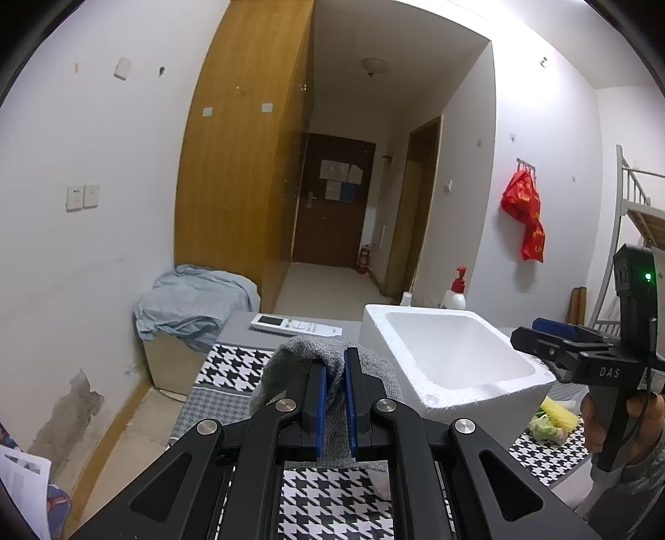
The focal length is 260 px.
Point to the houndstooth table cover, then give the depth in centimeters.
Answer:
[233, 366], 39.6 centimeters

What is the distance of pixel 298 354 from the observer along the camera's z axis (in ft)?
0.36

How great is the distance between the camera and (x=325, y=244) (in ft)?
13.11

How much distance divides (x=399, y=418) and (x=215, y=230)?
1510 millimetres

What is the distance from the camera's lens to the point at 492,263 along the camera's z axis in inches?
56.42

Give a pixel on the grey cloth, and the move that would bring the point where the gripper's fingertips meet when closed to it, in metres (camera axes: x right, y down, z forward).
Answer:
(307, 353), offset (-0.011, -0.007, -0.021)

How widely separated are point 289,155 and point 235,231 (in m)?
0.89

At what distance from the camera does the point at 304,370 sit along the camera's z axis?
111 mm

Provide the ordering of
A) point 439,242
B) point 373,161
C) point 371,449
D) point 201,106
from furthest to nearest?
point 373,161 > point 439,242 > point 201,106 > point 371,449

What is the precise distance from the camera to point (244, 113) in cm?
112.2

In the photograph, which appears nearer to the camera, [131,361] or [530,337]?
[530,337]

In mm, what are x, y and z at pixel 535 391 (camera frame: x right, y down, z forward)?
(188, 96, 171)

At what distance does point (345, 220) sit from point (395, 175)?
111.3 cm

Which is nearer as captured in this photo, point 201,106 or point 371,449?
point 371,449

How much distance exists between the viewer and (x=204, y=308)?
3.432ft

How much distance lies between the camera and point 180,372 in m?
1.04

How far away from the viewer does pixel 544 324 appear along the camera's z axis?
236mm

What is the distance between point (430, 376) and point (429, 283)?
181.1 centimetres

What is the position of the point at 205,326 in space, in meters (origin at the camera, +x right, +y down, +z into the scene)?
(-0.549, 0.158, 0.988)
